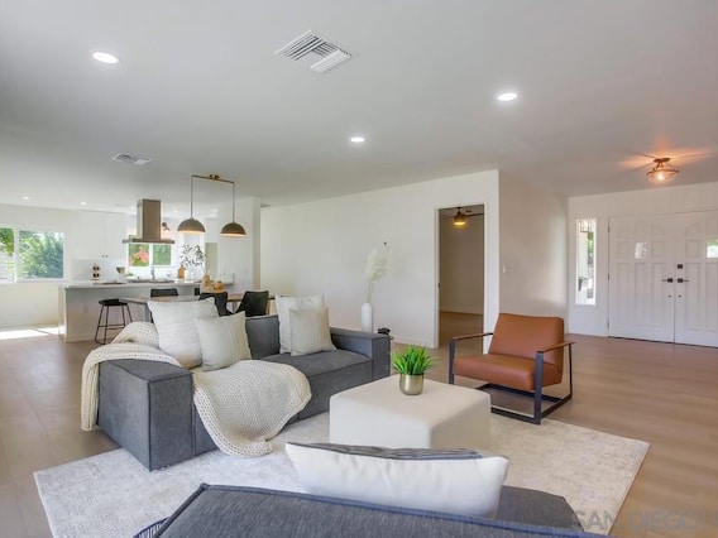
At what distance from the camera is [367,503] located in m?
0.77

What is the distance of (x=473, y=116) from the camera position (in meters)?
3.70

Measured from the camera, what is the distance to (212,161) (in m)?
5.25

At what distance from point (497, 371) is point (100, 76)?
373cm

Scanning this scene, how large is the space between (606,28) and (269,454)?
320cm

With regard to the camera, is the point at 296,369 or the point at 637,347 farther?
the point at 637,347

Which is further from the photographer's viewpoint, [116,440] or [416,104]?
[416,104]

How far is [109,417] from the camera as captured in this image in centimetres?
295

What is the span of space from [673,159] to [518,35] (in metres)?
3.97

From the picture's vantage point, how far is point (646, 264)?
7.08m

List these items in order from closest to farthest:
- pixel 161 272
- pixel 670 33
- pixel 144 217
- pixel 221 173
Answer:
pixel 670 33, pixel 221 173, pixel 144 217, pixel 161 272

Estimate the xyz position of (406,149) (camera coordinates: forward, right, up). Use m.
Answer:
(4.73, 0.53, 1.34)

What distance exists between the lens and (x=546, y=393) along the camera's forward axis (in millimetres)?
4063

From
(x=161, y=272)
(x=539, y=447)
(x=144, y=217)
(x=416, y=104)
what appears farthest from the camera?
(x=161, y=272)

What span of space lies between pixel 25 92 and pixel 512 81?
3.61m

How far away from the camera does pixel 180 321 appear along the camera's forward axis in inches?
126

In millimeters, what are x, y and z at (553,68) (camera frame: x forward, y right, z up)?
(2787, 1281, 1322)

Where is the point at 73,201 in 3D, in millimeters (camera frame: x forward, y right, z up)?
(8355, -5598, 1328)

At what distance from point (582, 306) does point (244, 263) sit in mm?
6311

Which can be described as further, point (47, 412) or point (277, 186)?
point (277, 186)

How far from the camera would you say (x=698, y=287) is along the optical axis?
261 inches

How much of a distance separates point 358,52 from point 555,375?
2.95 metres

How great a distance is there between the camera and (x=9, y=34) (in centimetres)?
241
